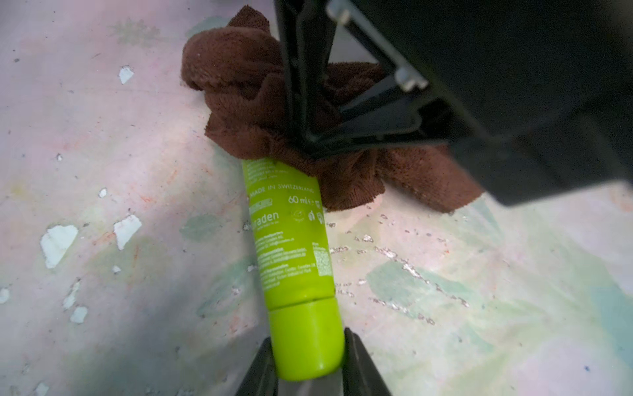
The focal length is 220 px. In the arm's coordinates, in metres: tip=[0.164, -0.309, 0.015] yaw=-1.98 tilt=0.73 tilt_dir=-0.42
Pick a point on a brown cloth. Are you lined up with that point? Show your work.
Brown cloth: at (239, 79)
Spot straight below the gripper: (310, 334)
Gap right in the image: about -0.032 m
Gap up in the image: about 0.101 m
Image right, in the arm's axes = (cos(yaw), sin(yaw)) = (cos(-1.98), sin(-1.98)) = (-0.398, -0.917)
Image up, in the arm's axes = (-sin(yaw), cos(yaw)) = (0.917, -0.398)
Move = gap right * image right + gap up * image up = -0.032 * (-0.398, -0.917) + 0.101 * (0.917, -0.398) = (0.105, -0.011) m
Goal = tip + move = (0.164, -0.309) + (0.105, -0.011) = (0.269, -0.320) m
Length of the move = sqrt(0.105^2 + (-0.011)^2) = 0.106 m
Lined up (within 0.02 m)? 0.106 >= 0.02, so no
